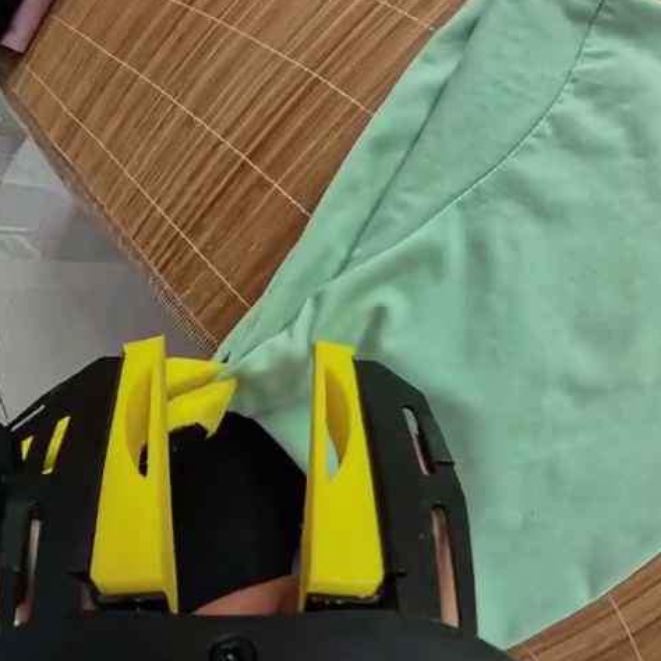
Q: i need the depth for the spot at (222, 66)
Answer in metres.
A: It's 0.254 metres away.
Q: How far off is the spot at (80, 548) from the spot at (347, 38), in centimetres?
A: That's roughly 29.9 centimetres.
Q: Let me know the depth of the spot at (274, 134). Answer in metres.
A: Around 0.245 metres.
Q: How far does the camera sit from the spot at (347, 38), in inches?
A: Approximately 8.9 inches.
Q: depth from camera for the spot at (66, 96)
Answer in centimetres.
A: I'd say 30.5 centimetres.
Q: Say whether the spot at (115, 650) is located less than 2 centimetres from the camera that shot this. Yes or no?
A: No.
